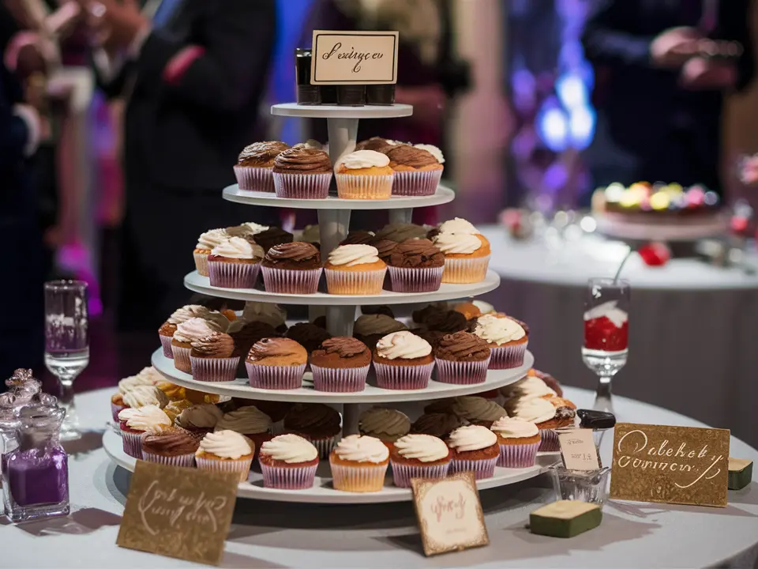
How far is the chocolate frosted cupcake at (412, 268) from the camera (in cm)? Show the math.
Edges: (387, 263), (444, 263)
True size ≈ 10.9 cm
Size in the image = 444 - 387 = 57 px
Focal length ≈ 1150 px
Depth = focal length * true size / size in the image = 1150 * 10.9 / 57 = 219.9 cm
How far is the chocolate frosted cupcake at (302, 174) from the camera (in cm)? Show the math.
Edges: (272, 171), (332, 171)
True size ≈ 11.2 cm
Size in the image = 332 - 272 = 60 px
Depth = focal length * true size / size in the image = 1150 * 11.2 / 60 = 214.7 cm
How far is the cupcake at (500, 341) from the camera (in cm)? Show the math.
Edges: (499, 313), (499, 369)
True size ≈ 11.2 cm
Size in the image = 369 - 313 = 56 px
Depth = focal length * true size / size in the image = 1150 * 11.2 / 56 = 230.0 cm
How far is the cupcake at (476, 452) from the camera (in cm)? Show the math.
Edges: (476, 425), (476, 480)
True size ≈ 9.9 cm
Size in the image = 480 - 425 = 55 px
Depth = focal length * true size / size in the image = 1150 * 9.9 / 55 = 207.0 cm
